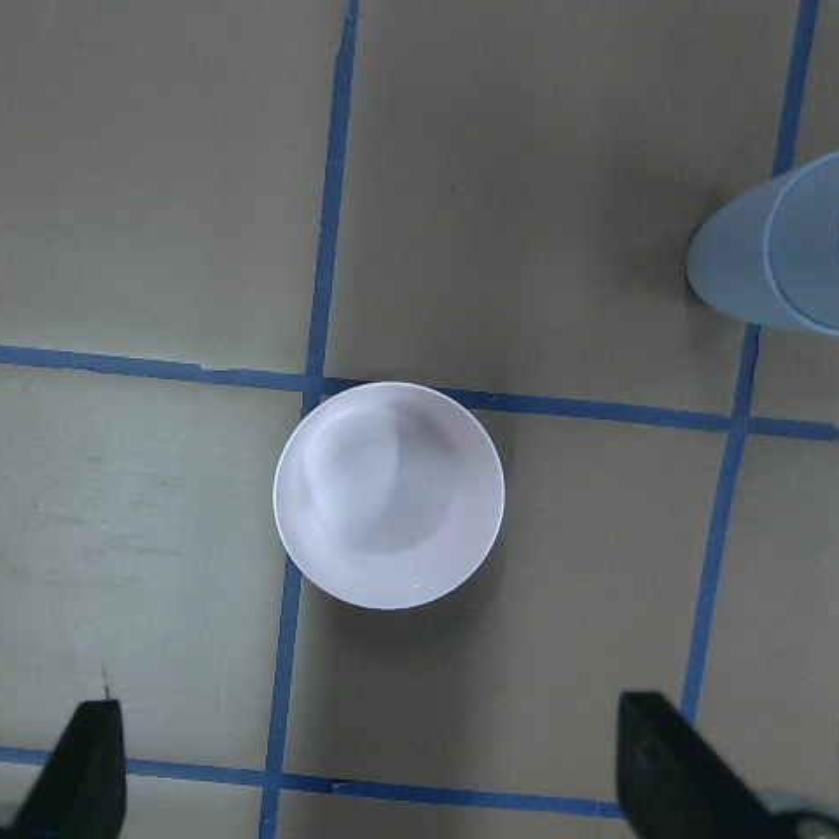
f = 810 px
Q1. What's the lateral misalignment of the outer blue cup at (x=769, y=263) relative to the jaws?
(A) 18.7 centimeters to the right
(B) 18.7 centimeters to the left
A1. (A)

Q2. vertical distance from gripper axis to the outer blue cup at (x=769, y=263) (tool frame)?
(A) 10.5 centimeters up
(B) 10.5 centimeters down
A2. (A)

Q3. gripper pushed 8 centimeters where it points... still short of the outer blue cup at (x=769, y=263)?
(A) No
(B) Yes
A3. (B)

